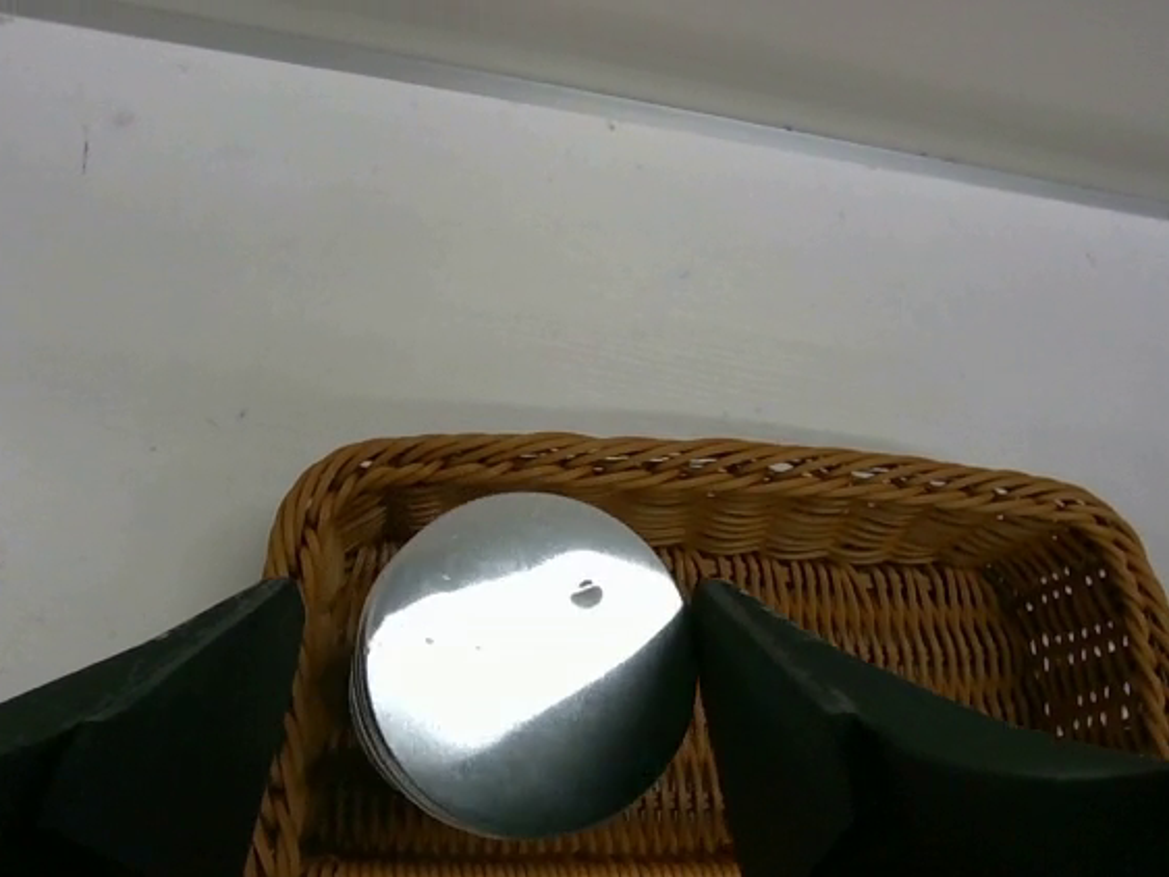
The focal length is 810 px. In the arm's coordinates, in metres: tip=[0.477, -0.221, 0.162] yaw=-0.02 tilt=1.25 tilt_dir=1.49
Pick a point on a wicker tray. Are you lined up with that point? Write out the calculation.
Wicker tray: pixel (997, 589)
Where the gripper would land if lowered straight down: (492, 598)
Offset right in the picture ≈ 0.220 m
Offset up in the picture ≈ 0.044 m
Picture right, in the arm's axes = (cos(yaw), sin(yaw)) = (cos(-0.02), sin(-0.02)) = (1.000, -0.020)
Picture up, in the arm's axes = (-sin(yaw), cos(yaw)) = (0.020, 1.000)
Move = offset right × picture right + offset up × picture up = 0.220 × (1.000, -0.020) + 0.044 × (0.020, 1.000) = (0.221, 0.040) m
New position = tip + move = (0.477, -0.221) + (0.221, 0.040) = (0.698, -0.181) m
Distance to move = √(0.221² + 0.040²) = 0.225 m
Lined up (within 0.02 m)? 0.225 ≥ 0.02, so no
